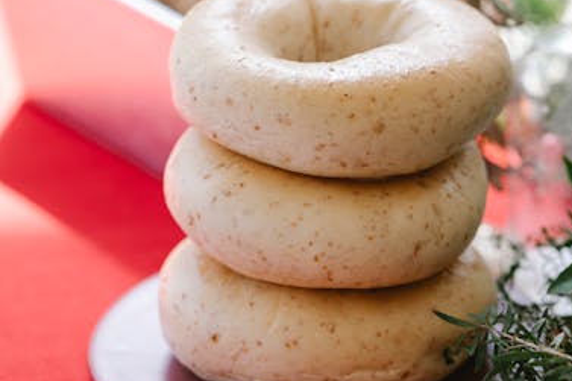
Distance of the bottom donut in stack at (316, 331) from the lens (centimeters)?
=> 72.9
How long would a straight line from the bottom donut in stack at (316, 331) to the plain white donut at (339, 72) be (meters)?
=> 0.082
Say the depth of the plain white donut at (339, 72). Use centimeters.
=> 71.8
